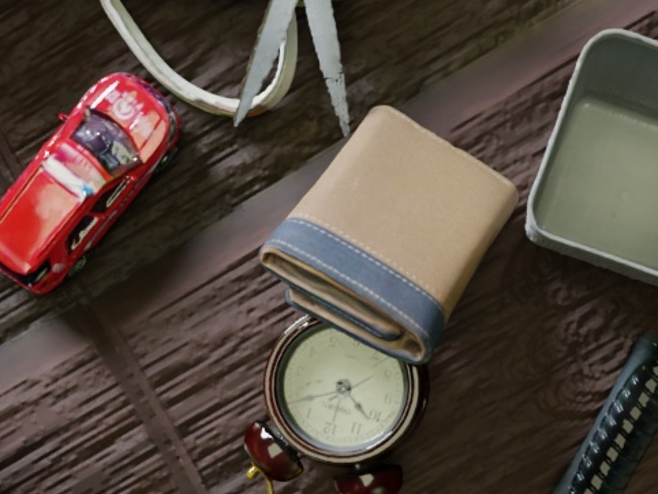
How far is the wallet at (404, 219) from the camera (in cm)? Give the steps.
Edges: (443, 138), (331, 325)
Real span ≈ 10.2 cm
Apparent span = sqrt((443 - 331)^2 + (325 - 138)^2) = 218 px
Focal length ≈ 1250 px
Distance from the camera = focal length * real span / apparent span = 1250 * 10.2 / 218 = 58.5 cm
